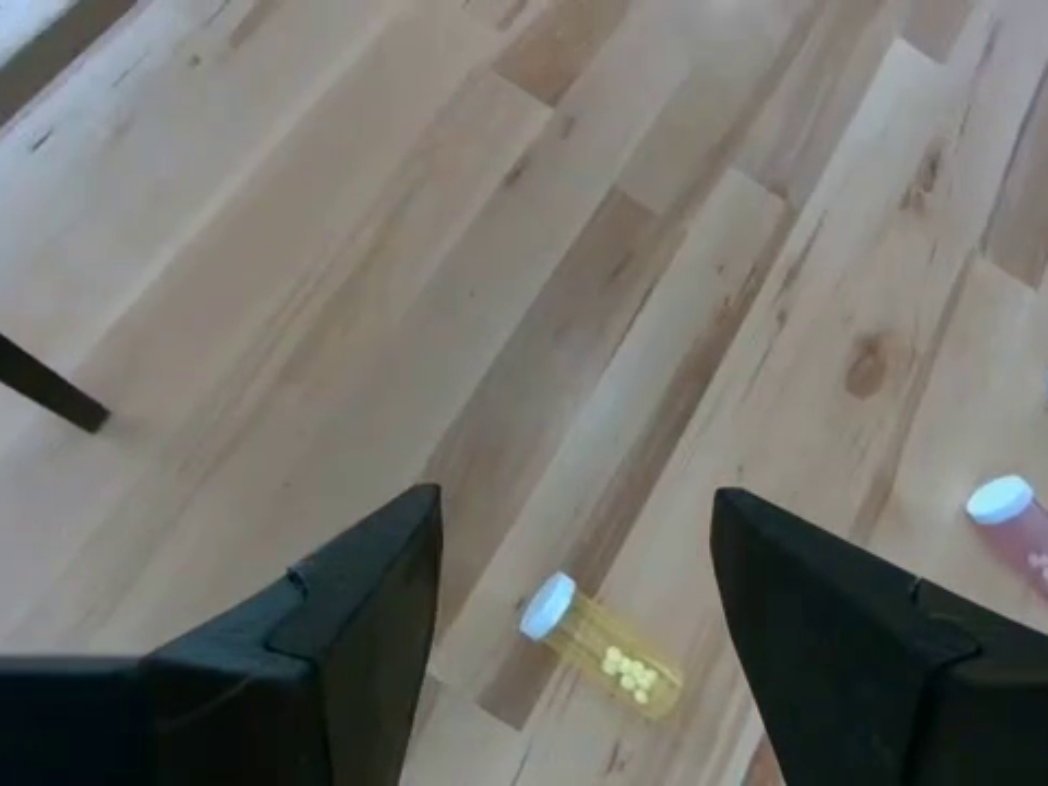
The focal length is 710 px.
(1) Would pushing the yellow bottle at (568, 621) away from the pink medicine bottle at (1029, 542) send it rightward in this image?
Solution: No.
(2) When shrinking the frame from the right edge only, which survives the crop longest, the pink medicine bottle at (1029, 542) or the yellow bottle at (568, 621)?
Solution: The yellow bottle.
